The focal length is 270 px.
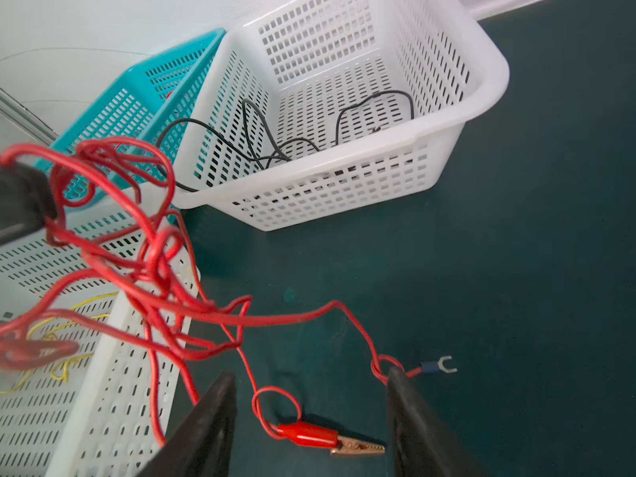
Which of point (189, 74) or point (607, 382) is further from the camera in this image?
point (189, 74)

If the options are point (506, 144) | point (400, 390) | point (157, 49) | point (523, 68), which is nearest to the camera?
point (400, 390)

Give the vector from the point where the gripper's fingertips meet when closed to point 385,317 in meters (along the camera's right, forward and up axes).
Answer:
(0.057, 0.120, -0.011)

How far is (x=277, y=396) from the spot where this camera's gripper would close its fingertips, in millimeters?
140

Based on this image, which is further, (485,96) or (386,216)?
(386,216)

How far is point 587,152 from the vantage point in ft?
0.738

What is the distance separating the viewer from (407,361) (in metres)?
0.195

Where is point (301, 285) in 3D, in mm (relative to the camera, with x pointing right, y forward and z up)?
(-16, 256, -42)

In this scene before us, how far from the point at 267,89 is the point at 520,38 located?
34.8cm

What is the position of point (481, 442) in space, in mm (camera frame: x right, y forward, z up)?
(95, 162, -111)

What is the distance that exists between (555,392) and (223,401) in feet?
0.618

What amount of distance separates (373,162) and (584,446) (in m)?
0.192

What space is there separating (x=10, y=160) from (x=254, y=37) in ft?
1.419

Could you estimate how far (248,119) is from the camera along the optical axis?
359mm

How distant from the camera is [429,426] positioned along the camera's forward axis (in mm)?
63

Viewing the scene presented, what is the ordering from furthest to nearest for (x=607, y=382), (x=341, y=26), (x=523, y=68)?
(x=341, y=26), (x=523, y=68), (x=607, y=382)

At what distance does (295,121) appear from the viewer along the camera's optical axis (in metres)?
0.390

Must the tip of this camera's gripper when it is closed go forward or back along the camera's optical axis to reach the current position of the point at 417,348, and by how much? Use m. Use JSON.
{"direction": "forward", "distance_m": 0.101}

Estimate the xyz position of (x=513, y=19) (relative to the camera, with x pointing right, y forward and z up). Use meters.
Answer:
(0.256, 0.350, 0.271)

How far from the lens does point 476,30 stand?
0.185 metres

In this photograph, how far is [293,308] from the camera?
247mm

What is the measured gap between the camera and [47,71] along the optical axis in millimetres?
536

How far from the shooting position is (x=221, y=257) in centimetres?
31.1

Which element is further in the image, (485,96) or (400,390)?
(485,96)

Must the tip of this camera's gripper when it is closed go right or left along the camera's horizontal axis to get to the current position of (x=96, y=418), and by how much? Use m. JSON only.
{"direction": "left", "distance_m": 0.123}

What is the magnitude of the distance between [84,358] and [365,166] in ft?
1.187

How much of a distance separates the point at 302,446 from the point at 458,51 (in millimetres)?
293
